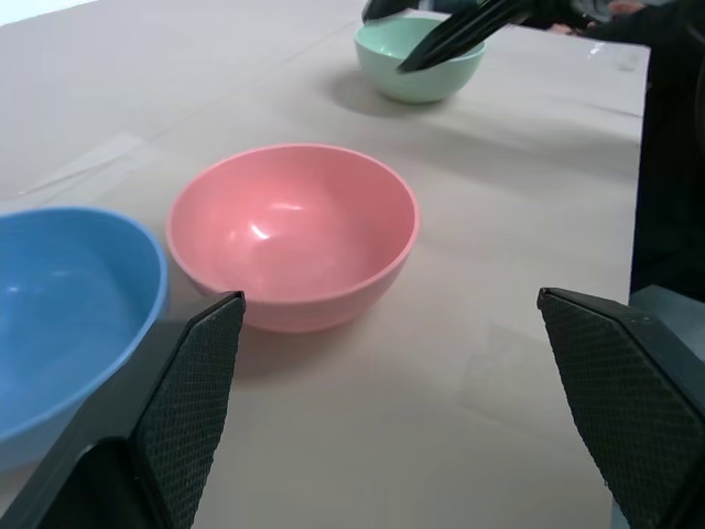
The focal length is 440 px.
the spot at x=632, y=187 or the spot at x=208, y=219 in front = The spot at x=208, y=219
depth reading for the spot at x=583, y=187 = 14.6 inches
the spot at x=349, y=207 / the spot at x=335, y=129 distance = 6.4 inches
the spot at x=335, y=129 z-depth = 16.6 inches
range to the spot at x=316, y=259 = 11.1 inches
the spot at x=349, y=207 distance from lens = 11.4 inches
